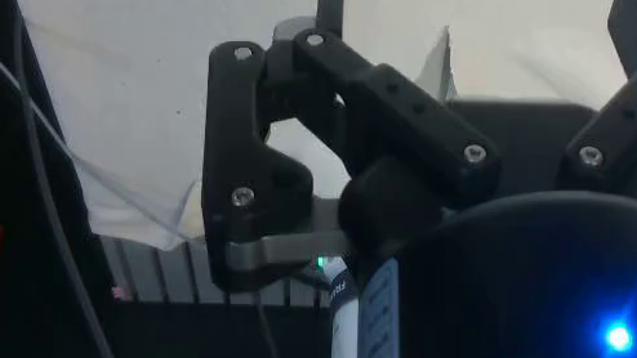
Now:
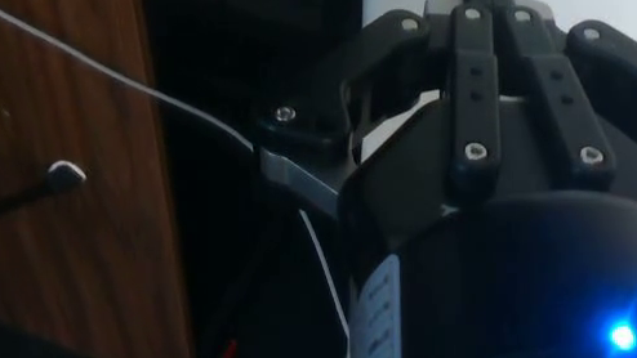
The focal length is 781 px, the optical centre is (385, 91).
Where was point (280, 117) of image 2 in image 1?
moved
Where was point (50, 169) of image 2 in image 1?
out of view
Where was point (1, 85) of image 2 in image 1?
out of view
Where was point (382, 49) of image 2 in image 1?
moved
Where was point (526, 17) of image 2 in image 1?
moved
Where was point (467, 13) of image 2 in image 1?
moved
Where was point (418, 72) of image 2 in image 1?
moved
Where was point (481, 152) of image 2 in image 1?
moved
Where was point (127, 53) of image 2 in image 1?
out of view
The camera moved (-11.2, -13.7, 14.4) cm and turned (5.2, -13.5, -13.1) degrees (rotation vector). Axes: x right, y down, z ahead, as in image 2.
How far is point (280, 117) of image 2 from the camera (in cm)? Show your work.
Same point in image 1: it moved, so can't triangulate
Depth ≈ 16.2 cm
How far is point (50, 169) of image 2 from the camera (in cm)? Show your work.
Same point in image 1: out of view, so can't triangulate
Depth ≈ 78.5 cm
